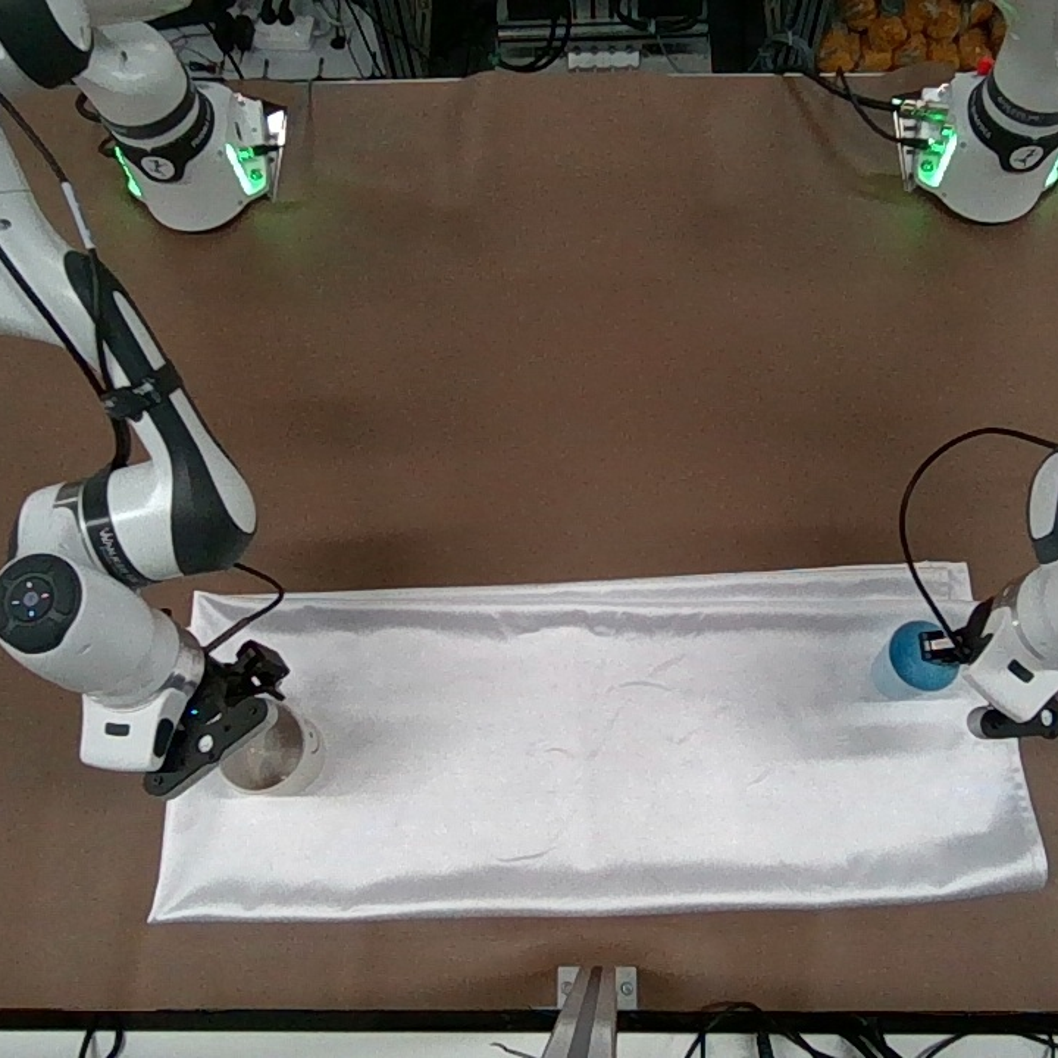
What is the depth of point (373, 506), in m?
1.146
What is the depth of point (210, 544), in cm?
74.1
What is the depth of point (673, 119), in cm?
131.1
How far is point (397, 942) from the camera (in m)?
0.978
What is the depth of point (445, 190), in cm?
128.4
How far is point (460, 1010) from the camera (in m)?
0.955
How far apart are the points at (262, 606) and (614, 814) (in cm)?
45.0
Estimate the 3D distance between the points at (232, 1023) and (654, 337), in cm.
88.6
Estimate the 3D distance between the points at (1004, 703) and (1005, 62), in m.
0.728
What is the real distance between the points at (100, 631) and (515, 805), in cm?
47.8
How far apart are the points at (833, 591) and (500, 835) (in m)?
0.447
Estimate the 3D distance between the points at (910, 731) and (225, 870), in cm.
73.1
